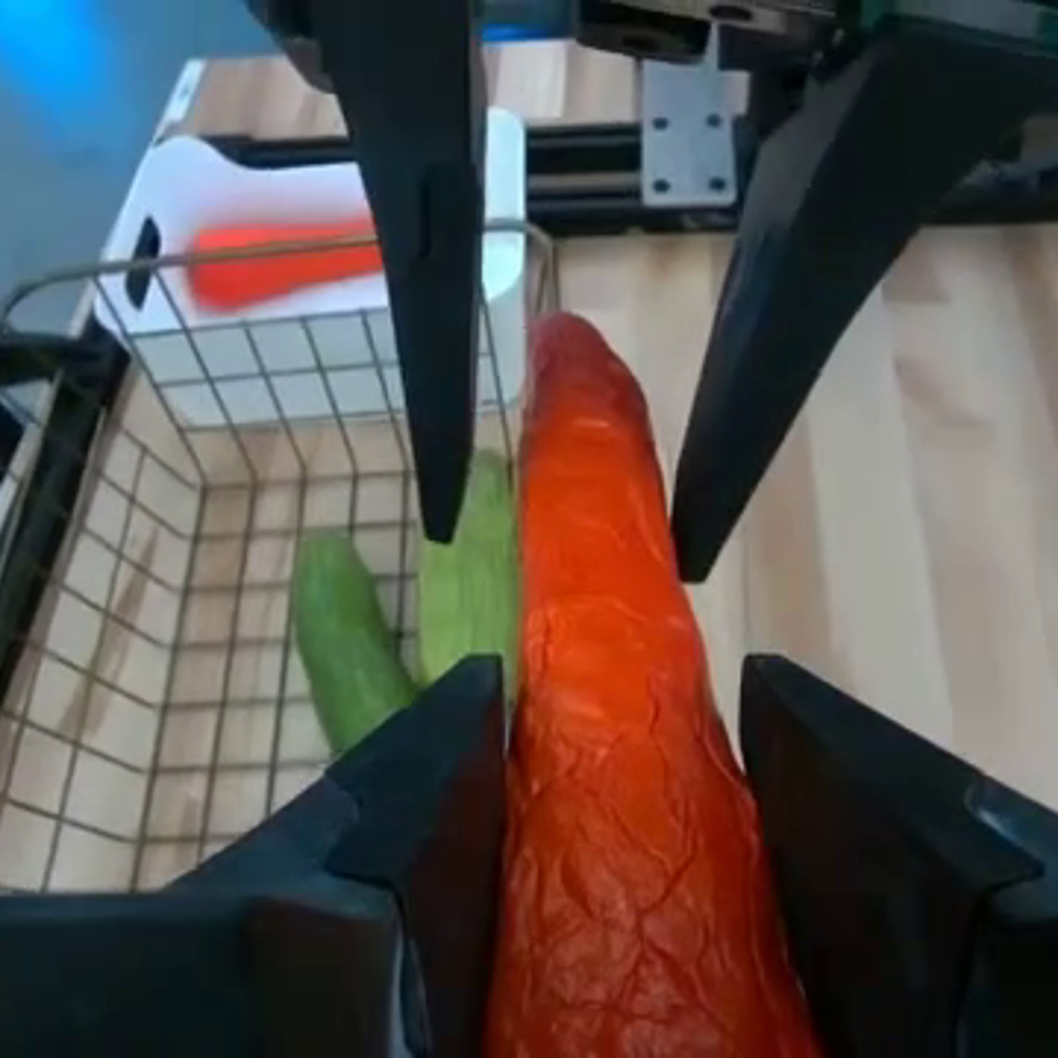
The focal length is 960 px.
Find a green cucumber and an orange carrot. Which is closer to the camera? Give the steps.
Green cucumber: pixel (362, 686), depth ≈ 36.3 cm
Orange carrot: pixel (642, 965), depth ≈ 7.9 cm
Compare the depths: 7.9 < 36.3
Answer: orange carrot
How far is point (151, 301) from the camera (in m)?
0.467
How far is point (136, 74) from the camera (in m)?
2.229
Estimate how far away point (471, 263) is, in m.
0.127
